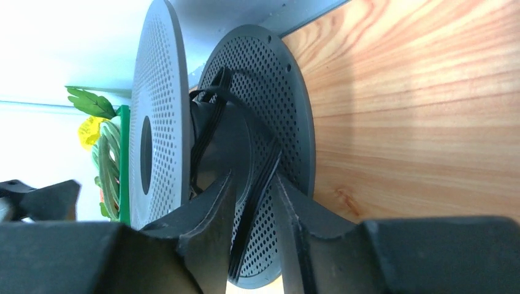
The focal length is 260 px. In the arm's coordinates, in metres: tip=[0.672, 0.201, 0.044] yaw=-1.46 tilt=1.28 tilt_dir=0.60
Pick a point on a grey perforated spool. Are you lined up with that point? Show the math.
Grey perforated spool: pixel (159, 165)
Where the gripper would land if lowered vertically: (246, 177)
Offset right in the picture ≈ -0.015 m
Offset up in the picture ≈ 0.007 m
Picture right, in the arm's axes = (cos(yaw), sin(yaw)) = (cos(-1.46), sin(-1.46)) = (0.111, -0.994)
Picture up, in the arm's axes = (-sin(yaw), cos(yaw)) = (0.994, 0.111)
Move = offset right × picture right + offset up × picture up = -0.015 × (0.111, -0.994) + 0.007 × (0.994, 0.111) = (0.005, 0.016) m
Goal = tip + move = (0.672, 0.201) + (0.005, 0.016) = (0.677, 0.217) m
Distance to move = √(0.005² + 0.016²) = 0.017 m
Lined up (within 0.02 m)? 0.017 < 0.02, so yes
